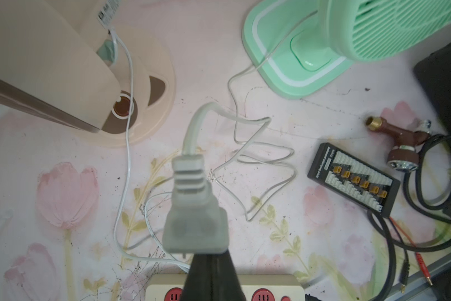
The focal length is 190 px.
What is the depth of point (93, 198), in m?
0.338
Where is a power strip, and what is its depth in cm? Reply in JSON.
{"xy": [273, 292], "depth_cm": 29.7}
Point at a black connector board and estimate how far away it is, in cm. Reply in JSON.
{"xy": [339, 171], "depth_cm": 32.8}
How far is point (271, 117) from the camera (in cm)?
36.1
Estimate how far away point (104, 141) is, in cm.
32.9
